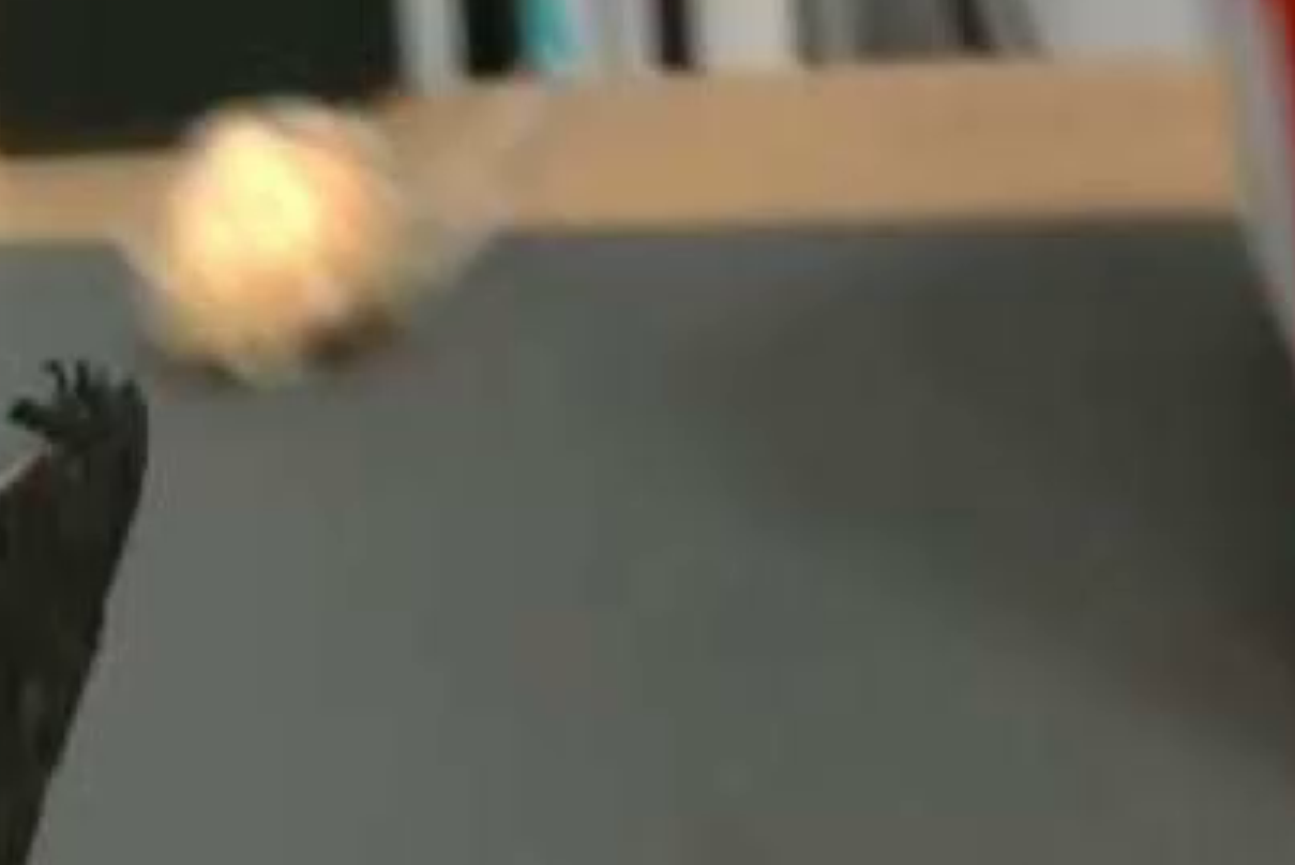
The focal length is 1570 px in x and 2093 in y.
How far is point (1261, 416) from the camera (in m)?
0.433
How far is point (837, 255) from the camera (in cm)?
57.9
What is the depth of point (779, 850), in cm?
30.4
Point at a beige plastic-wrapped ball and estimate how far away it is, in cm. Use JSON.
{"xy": [287, 217], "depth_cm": 51.0}
